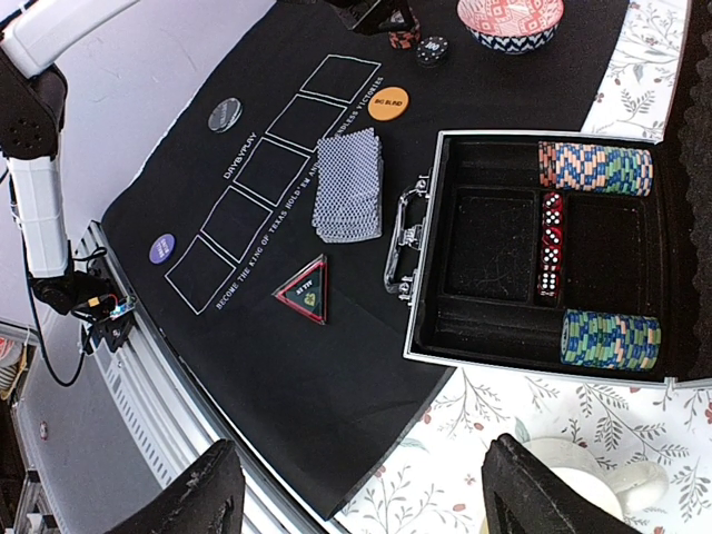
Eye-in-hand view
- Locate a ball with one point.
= No ball visible.
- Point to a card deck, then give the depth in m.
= column 347, row 184, 0.36 metres
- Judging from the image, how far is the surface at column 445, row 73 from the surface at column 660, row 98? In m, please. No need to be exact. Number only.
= 0.24
